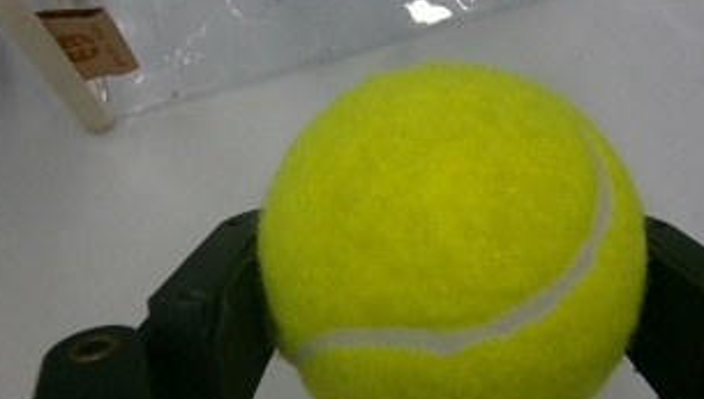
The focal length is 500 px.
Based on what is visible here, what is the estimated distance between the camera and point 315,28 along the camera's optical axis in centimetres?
21.6

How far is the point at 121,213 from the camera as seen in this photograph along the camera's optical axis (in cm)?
19.4

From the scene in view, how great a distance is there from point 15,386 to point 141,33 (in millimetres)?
140

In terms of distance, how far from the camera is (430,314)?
0.06m

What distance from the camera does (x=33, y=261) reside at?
7.49 inches

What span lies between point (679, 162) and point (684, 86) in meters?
0.04

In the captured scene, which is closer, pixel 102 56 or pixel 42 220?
pixel 102 56

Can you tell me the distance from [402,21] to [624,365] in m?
0.16

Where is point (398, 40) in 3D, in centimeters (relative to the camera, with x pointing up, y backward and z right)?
(6.7, -21.3, 2.0)

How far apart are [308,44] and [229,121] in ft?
0.15

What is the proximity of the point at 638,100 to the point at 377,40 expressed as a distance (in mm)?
115

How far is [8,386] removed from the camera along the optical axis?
0.584ft

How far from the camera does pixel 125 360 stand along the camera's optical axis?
0.06 m

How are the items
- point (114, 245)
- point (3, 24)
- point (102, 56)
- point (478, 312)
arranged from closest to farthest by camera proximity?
point (478, 312) < point (3, 24) < point (102, 56) < point (114, 245)

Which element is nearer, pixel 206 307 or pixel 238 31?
pixel 206 307

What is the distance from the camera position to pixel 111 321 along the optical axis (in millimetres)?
183

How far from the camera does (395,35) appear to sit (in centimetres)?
21.4

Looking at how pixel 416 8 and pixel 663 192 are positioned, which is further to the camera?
pixel 416 8

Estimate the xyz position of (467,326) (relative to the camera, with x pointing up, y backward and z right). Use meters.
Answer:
(-0.016, -0.063, 0.015)

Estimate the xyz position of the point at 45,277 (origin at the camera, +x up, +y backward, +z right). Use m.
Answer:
(-0.028, -0.188, -0.109)

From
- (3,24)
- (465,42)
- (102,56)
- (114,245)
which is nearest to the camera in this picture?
(3,24)

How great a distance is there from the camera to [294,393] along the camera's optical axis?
174 millimetres

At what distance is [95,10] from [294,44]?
0.259 ft
